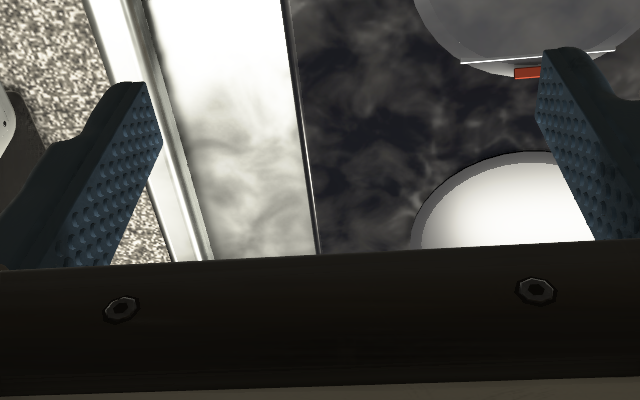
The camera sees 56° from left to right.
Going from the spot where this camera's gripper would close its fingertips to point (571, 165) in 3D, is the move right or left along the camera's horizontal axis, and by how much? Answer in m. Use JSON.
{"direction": "right", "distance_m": 0.051}

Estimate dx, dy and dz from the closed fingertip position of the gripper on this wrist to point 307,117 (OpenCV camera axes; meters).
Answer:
(-0.016, -0.037, 0.308)

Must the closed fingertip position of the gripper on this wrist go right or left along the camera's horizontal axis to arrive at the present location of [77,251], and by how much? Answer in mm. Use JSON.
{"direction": "left", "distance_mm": 53}

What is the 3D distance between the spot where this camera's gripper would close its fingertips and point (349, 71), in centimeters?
29.2

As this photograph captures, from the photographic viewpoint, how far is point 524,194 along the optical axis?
507mm

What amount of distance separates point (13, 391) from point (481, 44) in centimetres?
41.0

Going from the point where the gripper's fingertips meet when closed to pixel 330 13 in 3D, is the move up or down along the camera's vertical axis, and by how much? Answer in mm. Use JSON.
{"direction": "up", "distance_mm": 103}

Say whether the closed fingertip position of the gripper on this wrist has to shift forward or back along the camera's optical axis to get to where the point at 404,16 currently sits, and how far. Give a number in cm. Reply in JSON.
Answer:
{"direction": "forward", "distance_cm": 25.8}

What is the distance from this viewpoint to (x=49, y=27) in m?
1.415

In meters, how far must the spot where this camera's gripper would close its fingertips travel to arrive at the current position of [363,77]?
0.295

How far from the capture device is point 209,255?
55.7cm

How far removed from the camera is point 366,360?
2.57 inches

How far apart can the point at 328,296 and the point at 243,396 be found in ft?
0.053

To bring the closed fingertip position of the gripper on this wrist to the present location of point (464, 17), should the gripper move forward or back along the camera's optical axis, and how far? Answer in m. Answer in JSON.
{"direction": "forward", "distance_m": 0.253}

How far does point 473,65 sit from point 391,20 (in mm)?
70

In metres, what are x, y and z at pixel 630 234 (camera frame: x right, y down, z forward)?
(0.055, 0.006, 0.106)

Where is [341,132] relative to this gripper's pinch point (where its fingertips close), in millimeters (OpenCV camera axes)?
(11, -26, 316)

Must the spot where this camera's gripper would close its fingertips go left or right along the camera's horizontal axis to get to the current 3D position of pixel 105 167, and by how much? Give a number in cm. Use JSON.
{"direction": "left", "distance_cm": 5.3}

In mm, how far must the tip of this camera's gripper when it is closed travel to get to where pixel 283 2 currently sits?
279

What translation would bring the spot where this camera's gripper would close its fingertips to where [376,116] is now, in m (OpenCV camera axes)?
(0.038, -0.038, 0.307)
